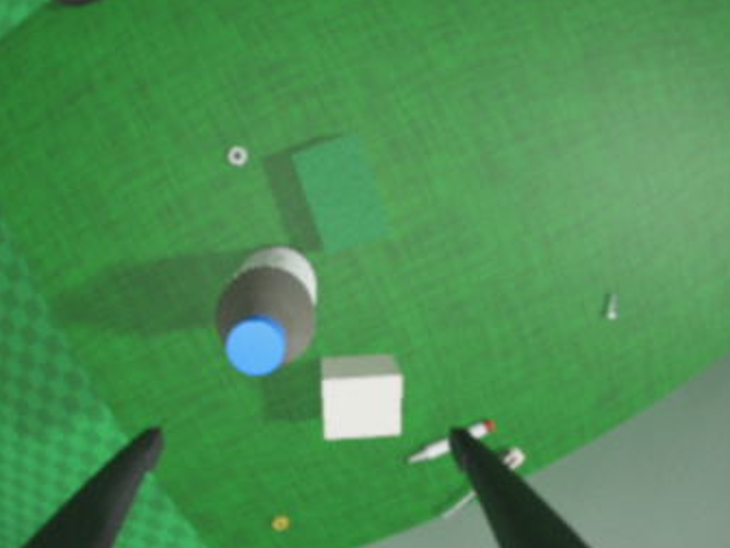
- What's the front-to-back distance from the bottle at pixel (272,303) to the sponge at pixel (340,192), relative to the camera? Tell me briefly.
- Close to 0.107 m.
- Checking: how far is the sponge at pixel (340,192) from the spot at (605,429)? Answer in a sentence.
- It's about 0.392 m.
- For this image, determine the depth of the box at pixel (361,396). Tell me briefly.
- 0.384 m or so.
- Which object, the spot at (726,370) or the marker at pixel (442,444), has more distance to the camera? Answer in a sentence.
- The farther one is the spot at (726,370).
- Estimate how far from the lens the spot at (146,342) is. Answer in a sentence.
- The spot at (146,342) sits about 0.408 m away.
